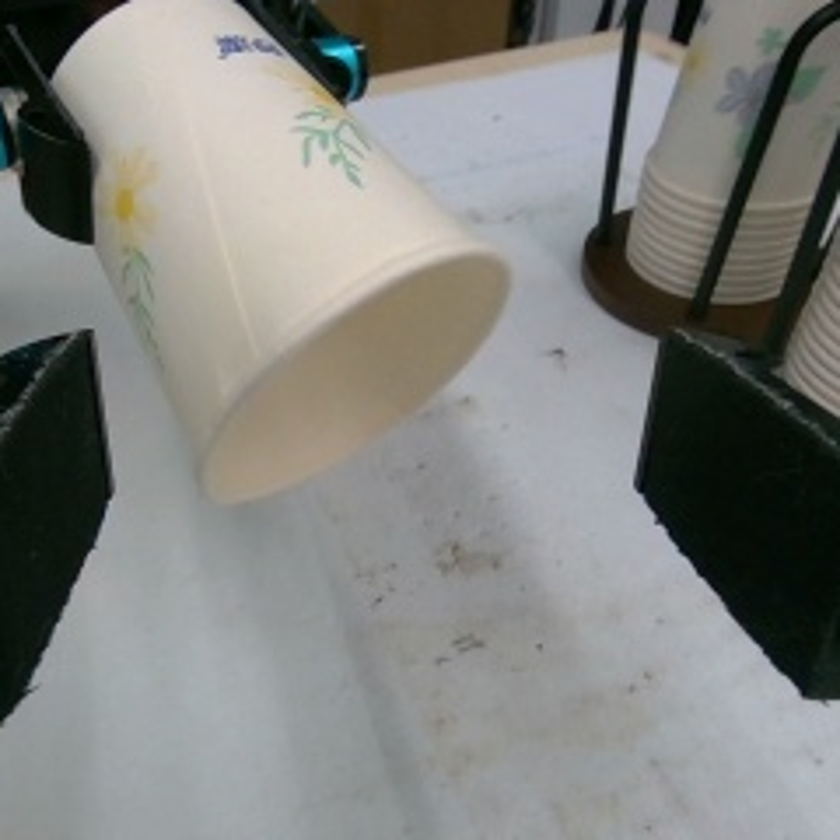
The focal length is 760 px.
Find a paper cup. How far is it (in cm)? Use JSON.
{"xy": [313, 292], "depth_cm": 11.2}
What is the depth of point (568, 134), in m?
0.474
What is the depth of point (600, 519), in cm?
25.7
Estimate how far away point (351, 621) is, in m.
0.236
